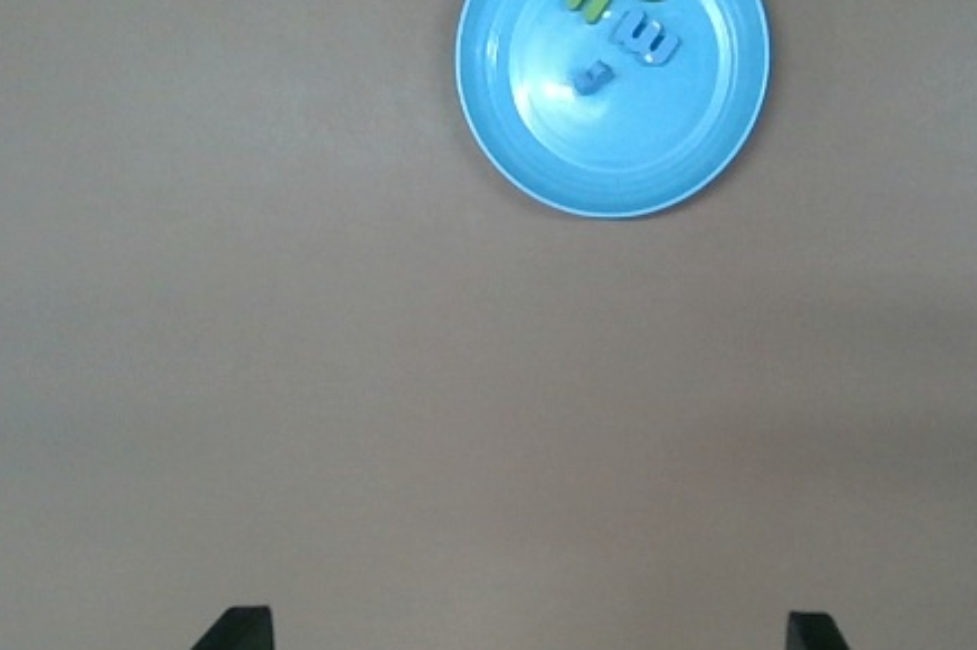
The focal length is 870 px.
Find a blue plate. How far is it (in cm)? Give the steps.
Pixel: (613, 34)
Edge pixels: (457, 55), (770, 55)
Size in pixels = 770 - 457 = 313 px
Physical size ≈ 19.8 cm
Distance from the camera = focal length × physical size / size in pixels = 870 × 19.8 / 313 = 55.0 cm
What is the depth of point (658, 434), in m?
0.611
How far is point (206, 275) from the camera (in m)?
0.614
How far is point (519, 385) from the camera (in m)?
0.612
